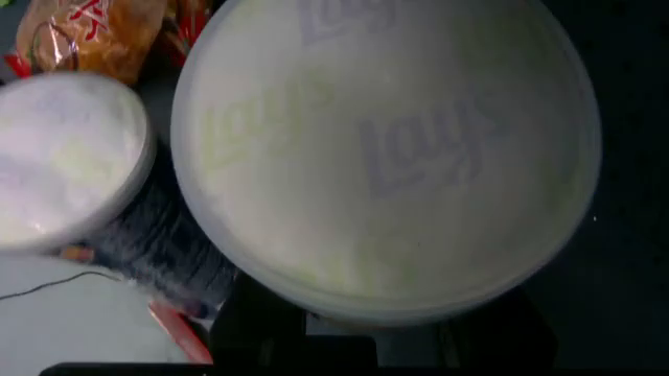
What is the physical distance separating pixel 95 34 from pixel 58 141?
0.957 ft

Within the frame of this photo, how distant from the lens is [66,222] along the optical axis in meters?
0.106

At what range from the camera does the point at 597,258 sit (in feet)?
1.052

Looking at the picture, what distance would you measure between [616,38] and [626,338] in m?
0.246

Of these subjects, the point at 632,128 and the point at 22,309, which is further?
the point at 22,309

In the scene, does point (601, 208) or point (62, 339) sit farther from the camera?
point (62, 339)

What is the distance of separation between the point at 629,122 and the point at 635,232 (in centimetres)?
10.9

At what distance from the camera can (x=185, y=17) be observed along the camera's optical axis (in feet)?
1.258

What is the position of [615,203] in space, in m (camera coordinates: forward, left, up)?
(0.287, -0.231, -0.012)

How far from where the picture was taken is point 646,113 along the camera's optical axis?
23.0cm

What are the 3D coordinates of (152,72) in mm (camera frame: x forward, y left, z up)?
(423, 223, 142)

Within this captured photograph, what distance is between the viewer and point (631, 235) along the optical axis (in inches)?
11.66

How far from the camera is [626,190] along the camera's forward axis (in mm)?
274

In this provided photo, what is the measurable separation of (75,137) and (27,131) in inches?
0.70

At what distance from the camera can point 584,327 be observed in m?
0.300

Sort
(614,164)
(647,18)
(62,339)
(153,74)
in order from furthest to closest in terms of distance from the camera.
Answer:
(62,339) > (153,74) > (614,164) > (647,18)

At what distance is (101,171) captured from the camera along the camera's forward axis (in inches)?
4.45

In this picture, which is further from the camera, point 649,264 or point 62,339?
point 62,339

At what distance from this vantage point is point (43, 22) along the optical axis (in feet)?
1.134

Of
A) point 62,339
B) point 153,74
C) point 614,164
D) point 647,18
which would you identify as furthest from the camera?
point 62,339

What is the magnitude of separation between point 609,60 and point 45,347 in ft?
5.202

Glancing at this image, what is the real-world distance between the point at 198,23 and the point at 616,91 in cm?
39.5

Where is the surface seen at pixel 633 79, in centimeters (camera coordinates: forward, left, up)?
(22.2, -19.0, 7.0)
